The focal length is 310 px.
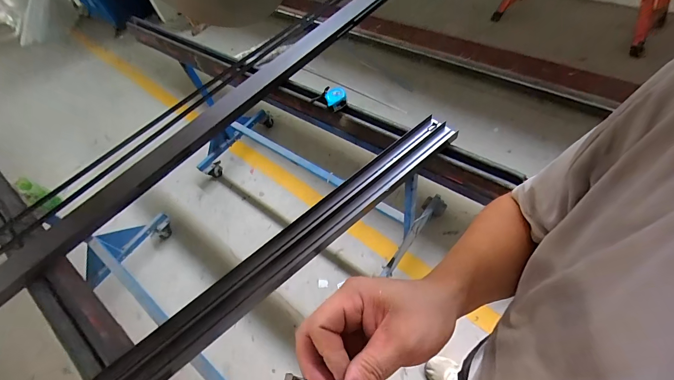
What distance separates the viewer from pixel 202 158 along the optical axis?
7.092 feet

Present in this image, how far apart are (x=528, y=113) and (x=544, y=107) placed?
0.285 ft

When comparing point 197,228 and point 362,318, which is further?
point 197,228

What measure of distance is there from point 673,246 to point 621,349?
74 millimetres

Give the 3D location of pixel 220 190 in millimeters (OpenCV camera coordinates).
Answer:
(-806, 2, 2127)

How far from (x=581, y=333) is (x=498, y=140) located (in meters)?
1.80

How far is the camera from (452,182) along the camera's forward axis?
0.82 meters

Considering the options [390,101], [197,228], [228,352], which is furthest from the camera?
[390,101]

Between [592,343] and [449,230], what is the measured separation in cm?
144.0

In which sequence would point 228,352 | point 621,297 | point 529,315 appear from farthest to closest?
point 228,352
point 529,315
point 621,297

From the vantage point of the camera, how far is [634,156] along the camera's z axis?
22.3 cm

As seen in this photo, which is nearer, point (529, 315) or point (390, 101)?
point (529, 315)

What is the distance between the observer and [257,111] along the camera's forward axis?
2203 millimetres

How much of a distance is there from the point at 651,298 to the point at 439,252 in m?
1.48

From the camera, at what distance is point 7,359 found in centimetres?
166.8

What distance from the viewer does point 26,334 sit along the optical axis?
1.72 metres

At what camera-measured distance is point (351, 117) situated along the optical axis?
0.96 metres

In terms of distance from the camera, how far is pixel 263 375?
54.69 inches

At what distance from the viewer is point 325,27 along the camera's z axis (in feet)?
3.78

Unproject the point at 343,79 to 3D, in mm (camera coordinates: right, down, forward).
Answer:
(58, -938, 2613)

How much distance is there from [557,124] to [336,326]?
199.6cm

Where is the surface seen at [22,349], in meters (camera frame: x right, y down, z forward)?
(-1.754, 0.889, 1.710)

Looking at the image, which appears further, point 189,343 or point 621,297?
point 189,343
